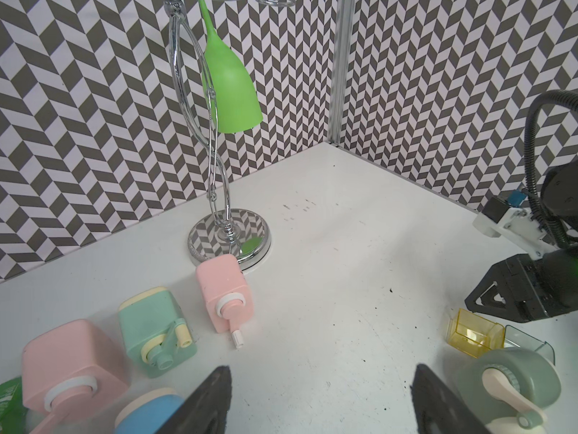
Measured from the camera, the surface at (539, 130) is 45 centimetres away.
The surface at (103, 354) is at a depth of 27 centimetres.
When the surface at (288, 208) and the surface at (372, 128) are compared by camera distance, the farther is the surface at (372, 128).
